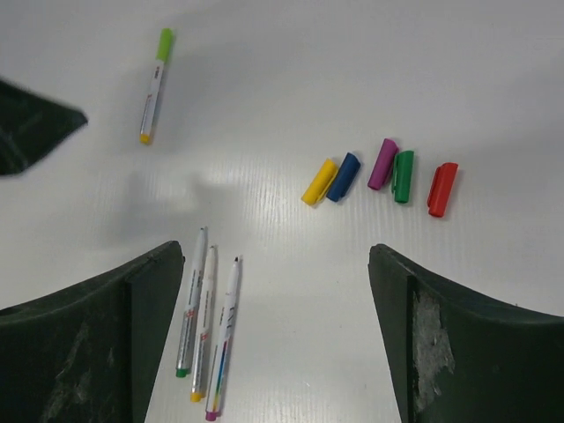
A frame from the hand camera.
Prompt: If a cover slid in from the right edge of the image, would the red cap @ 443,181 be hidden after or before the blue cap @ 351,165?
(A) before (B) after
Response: (A)

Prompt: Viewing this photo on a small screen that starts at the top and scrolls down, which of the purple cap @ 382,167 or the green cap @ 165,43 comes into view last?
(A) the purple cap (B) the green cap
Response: (A)

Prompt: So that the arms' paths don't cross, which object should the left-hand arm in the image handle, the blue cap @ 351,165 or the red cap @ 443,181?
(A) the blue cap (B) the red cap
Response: (A)

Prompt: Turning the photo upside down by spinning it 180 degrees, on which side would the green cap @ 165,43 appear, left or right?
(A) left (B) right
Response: (B)

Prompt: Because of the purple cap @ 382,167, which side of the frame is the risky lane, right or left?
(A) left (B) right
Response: (B)

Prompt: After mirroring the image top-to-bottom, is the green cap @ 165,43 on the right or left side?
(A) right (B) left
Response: (B)

